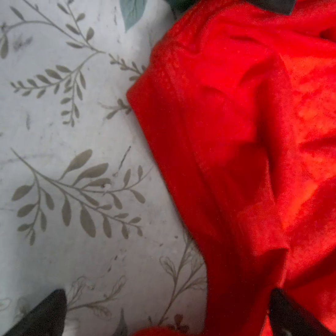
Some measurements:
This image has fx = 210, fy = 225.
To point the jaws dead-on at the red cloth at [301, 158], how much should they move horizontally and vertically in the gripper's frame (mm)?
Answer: Right 84 mm, up 44 mm
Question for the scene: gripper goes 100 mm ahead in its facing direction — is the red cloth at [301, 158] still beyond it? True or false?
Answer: False
